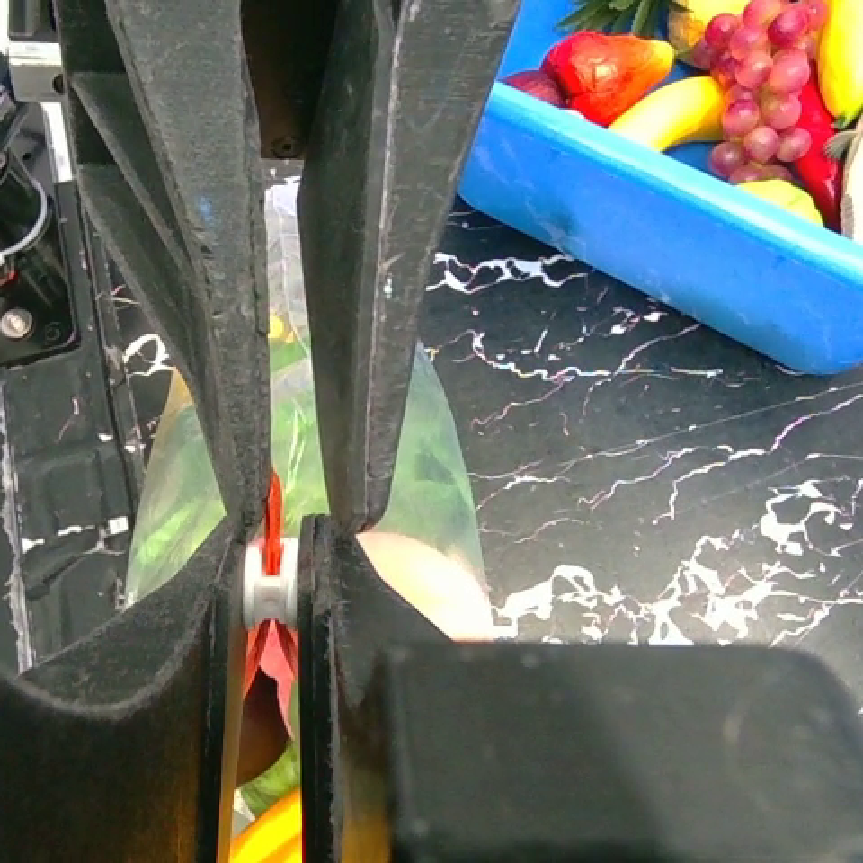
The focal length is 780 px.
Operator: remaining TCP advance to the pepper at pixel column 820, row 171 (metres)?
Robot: Roughly 0.292 metres.
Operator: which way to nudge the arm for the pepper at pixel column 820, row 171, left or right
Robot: That's right.
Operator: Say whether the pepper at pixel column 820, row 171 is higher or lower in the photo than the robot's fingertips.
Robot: The pepper at pixel column 820, row 171 is higher in the photo.
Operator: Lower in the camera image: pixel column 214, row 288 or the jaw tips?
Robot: In the camera image, the jaw tips appear lower than pixel column 214, row 288.
